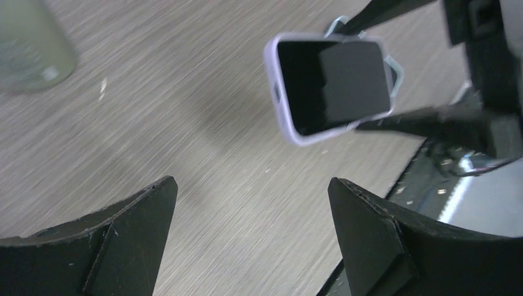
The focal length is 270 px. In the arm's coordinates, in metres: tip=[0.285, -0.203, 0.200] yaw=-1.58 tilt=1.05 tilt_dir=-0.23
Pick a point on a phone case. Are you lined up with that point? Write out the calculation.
Phone case: at (295, 138)
Going straight down, the gripper lands at: (201, 183)
Error right in the picture ≈ 0.032 m
Error up in the picture ≈ 0.028 m
Picture right, in the arm's axes = (cos(yaw), sin(yaw)) = (cos(-1.58), sin(-1.58)) = (-0.009, -1.000)
Picture up, in the arm's axes = (-sin(yaw), cos(yaw)) = (1.000, -0.009)
Move = error right * picture right + error up * picture up = 0.032 * (-0.009, -1.000) + 0.028 * (1.000, -0.009) = (0.028, -0.032) m
Goal = tip + move = (0.285, -0.203) + (0.028, -0.032) = (0.313, -0.235) m
Length of the move = sqrt(0.028^2 + (-0.032)^2) = 0.043 m
Lined up (within 0.02 m)? 0.043 >= 0.02, so no
